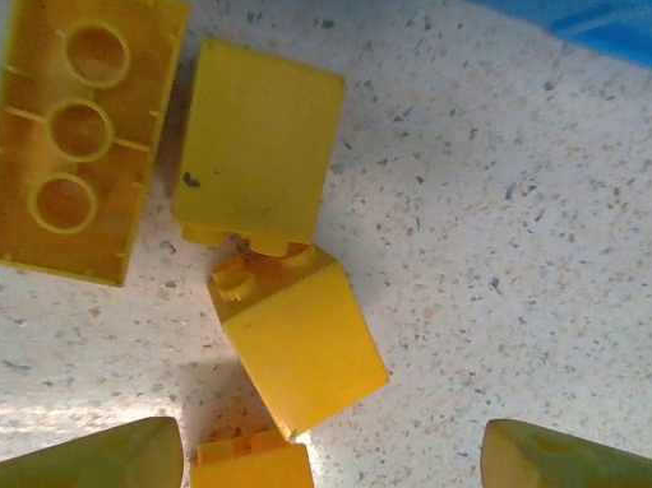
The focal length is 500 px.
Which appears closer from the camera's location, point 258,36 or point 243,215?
point 243,215

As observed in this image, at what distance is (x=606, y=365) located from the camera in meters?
0.202

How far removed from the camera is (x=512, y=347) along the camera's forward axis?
0.601 feet

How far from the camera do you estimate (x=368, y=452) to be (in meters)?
0.172

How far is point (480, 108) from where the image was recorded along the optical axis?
158 millimetres

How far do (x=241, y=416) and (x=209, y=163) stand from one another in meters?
0.086

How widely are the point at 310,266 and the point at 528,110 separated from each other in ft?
0.317

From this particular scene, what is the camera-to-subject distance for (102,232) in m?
0.111

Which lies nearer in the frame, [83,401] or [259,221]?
[259,221]

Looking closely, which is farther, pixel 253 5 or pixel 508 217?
pixel 508 217

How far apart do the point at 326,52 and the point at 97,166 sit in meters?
0.068

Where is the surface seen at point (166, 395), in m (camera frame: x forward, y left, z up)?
(0.144, 0.047, -0.045)

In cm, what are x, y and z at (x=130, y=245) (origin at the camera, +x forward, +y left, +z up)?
(11.1, 4.4, 0.0)

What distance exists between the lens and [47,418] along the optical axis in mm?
135

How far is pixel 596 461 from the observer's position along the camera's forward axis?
0.230 feet

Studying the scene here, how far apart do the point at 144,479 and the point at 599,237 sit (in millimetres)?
175

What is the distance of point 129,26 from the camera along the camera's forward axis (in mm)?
104

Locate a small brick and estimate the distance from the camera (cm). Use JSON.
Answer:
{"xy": [253, 487], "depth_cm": 12.8}
